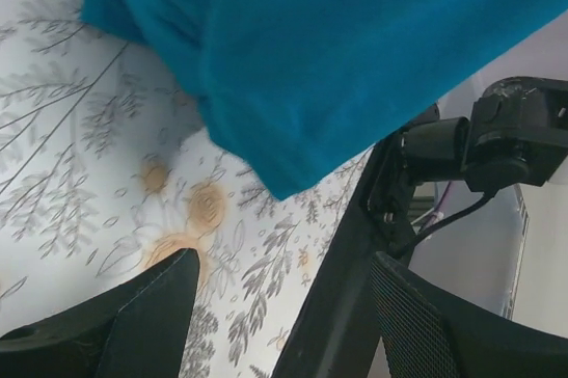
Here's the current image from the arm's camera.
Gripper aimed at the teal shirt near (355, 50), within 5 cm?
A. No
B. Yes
A. No
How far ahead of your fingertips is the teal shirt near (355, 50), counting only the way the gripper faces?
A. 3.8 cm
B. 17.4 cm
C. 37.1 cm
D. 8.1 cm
A. 3.8 cm
